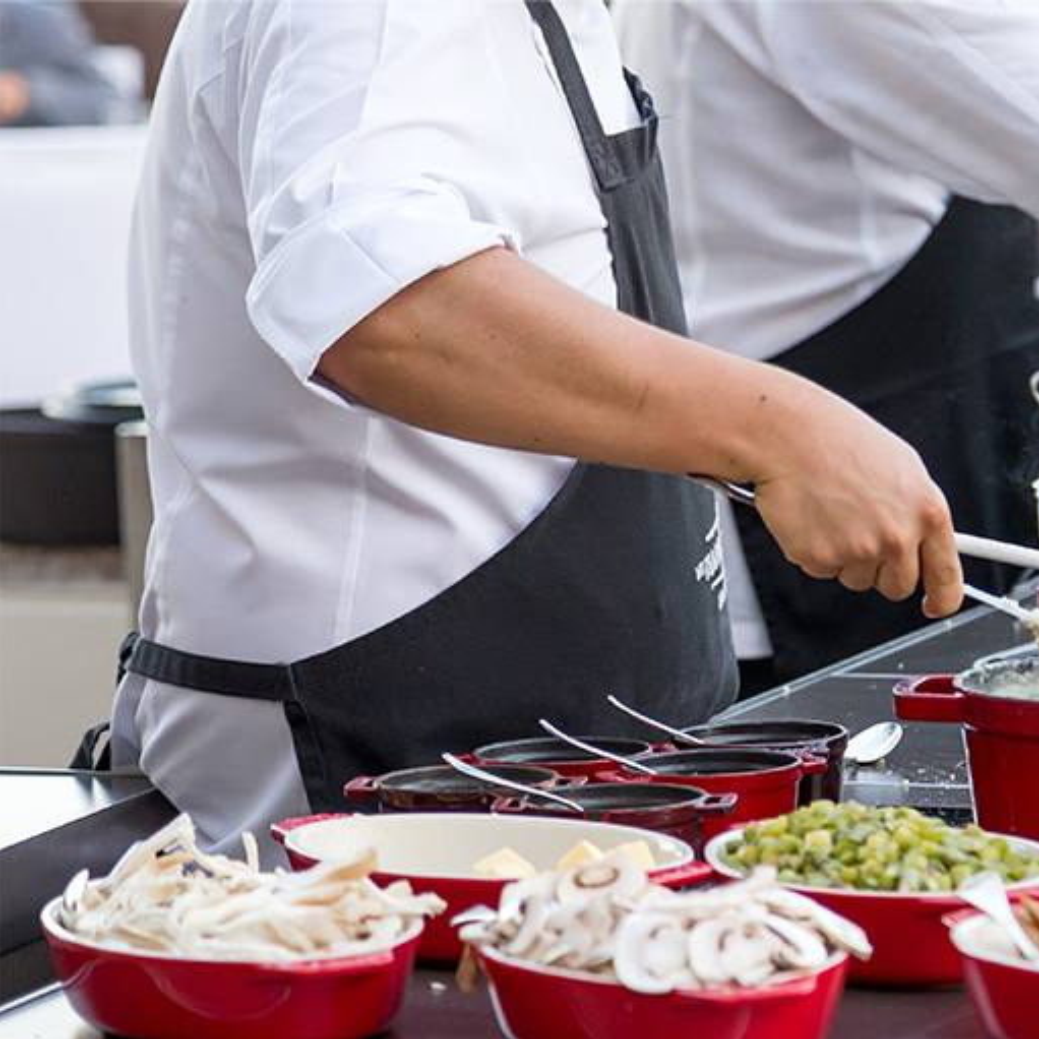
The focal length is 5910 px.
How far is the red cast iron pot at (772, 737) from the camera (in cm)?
370.2
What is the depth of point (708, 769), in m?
3.593
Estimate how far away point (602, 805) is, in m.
3.492
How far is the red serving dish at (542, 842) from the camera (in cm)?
344.1
